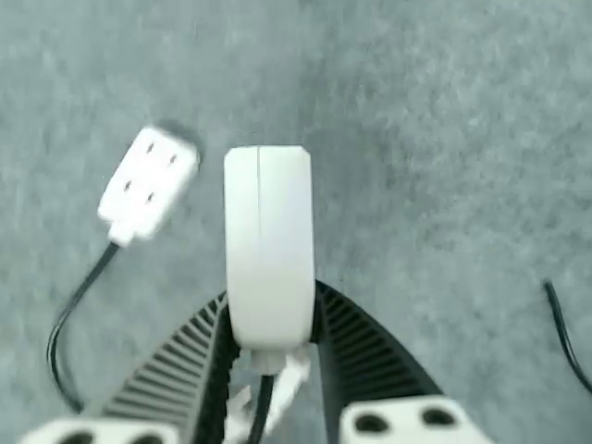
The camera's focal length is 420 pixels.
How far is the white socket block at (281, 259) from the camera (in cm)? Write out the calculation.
True size ≈ 2.1 cm
Edge pixels: (226, 261), (314, 259)
Size in the image = √((314 − 226)² + (261 − 259)²) = 88 px
Depth = focal length × true size ÷ size in the image = 420 × 2.1 ÷ 88 = 10.0 cm
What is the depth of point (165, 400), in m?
0.077
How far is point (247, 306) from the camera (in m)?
0.100
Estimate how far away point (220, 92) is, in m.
0.175
